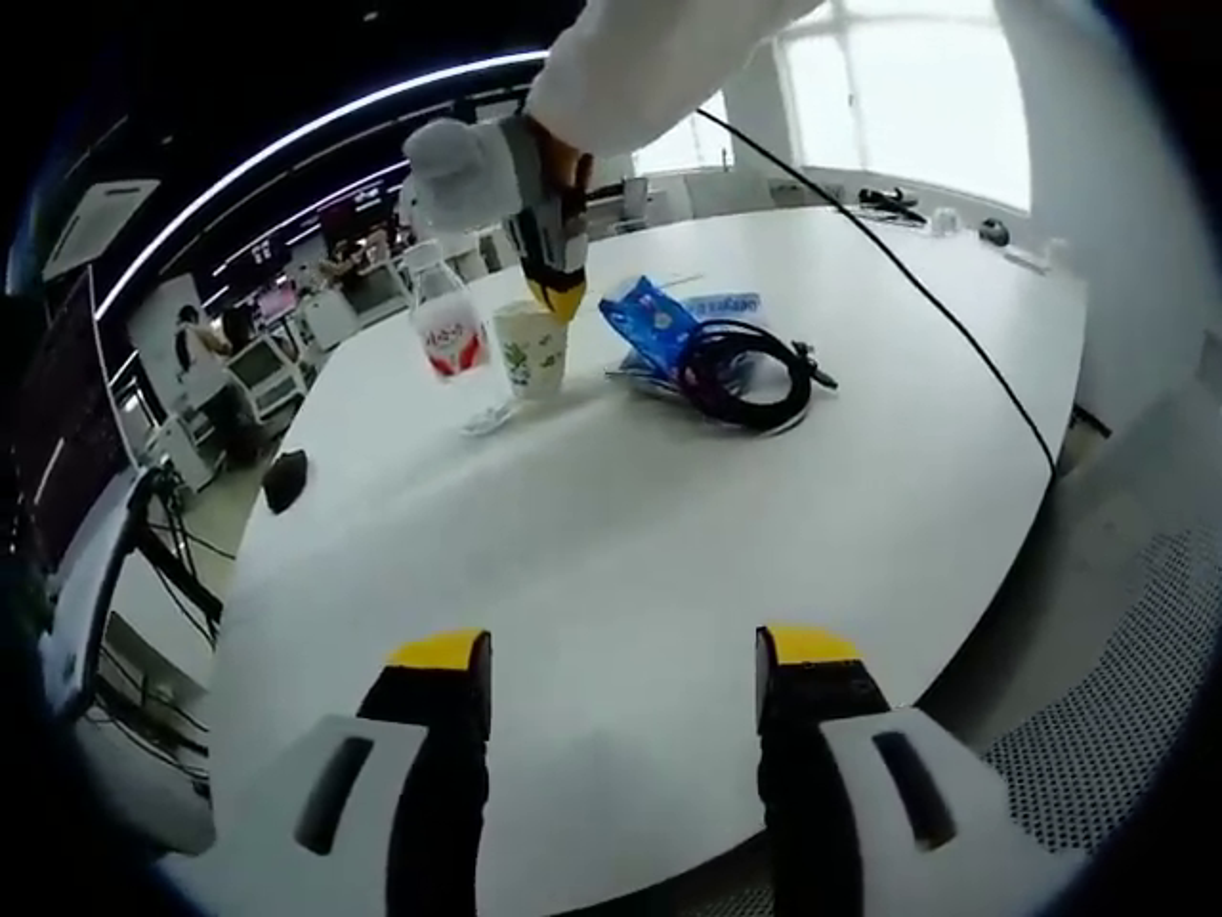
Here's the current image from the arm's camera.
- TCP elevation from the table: 6.9 centimeters
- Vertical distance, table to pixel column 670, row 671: 0.0 centimeters
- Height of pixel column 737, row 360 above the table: 2.2 centimeters
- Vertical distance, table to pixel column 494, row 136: 22.8 centimeters
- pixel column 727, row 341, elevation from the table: 3.8 centimeters
